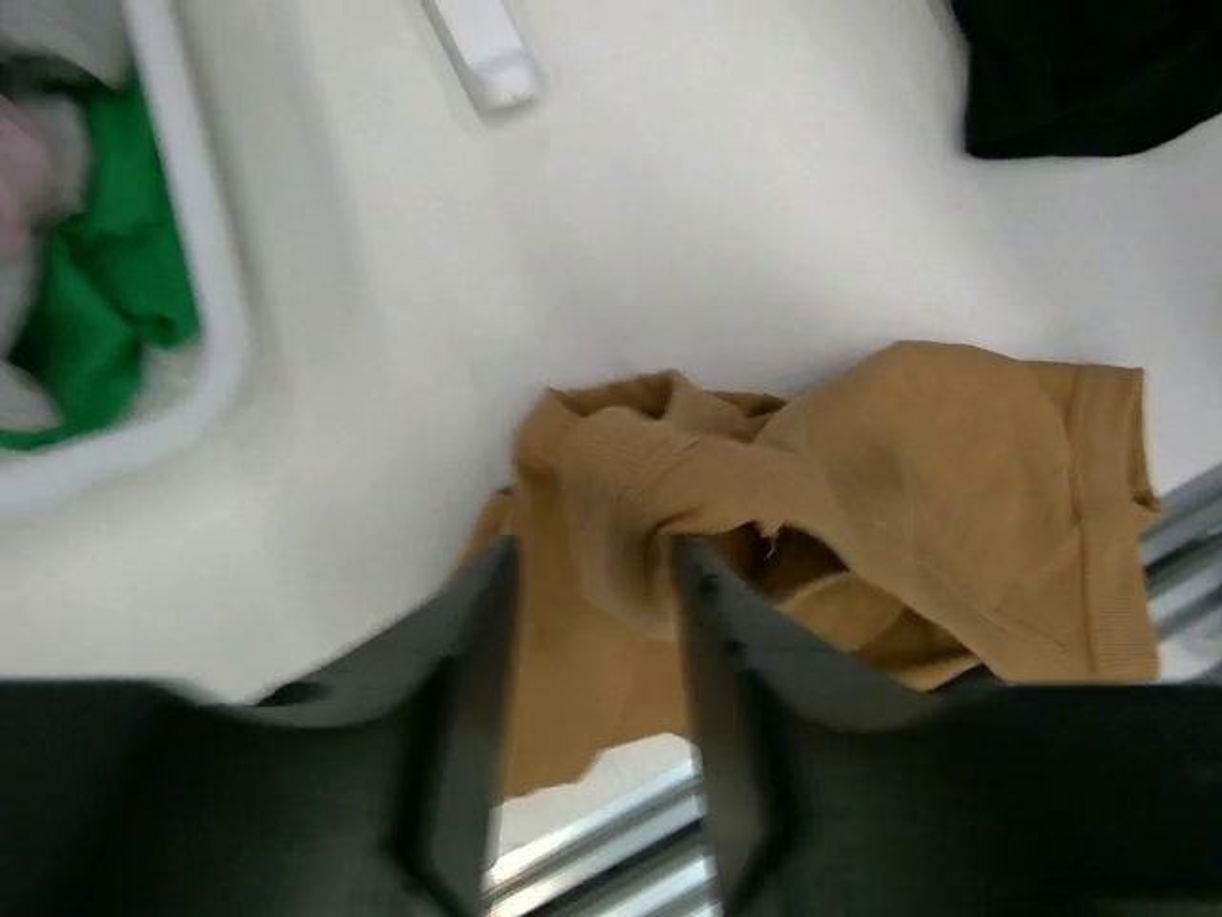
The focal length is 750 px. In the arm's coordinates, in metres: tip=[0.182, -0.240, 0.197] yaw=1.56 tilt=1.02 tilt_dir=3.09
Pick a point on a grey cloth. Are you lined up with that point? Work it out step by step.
Grey cloth: at (79, 37)
Going straight down, the gripper lands at: (581, 570)
Error right in the image: about -0.180 m
Error up in the image: about 0.180 m
Image right, in the arm's axes = (cos(yaw), sin(yaw)) = (cos(1.56), sin(1.56)) = (0.011, 1.000)
Image up, in the arm's axes = (-sin(yaw), cos(yaw)) = (-1.000, 0.011)
Move = error right * image right + error up * image up = -0.180 * (0.011, 1.000) + 0.180 * (-1.000, 0.011) = (-0.182, -0.178) m
Target = tip + move = (0.182, -0.240) + (-0.182, -0.178) = (0.000, -0.418) m
Distance to move = sqrt((-0.182)^2 + (-0.178)^2) = 0.255 m
Lined up (within 0.02 m)? 0.255 >= 0.02, so no
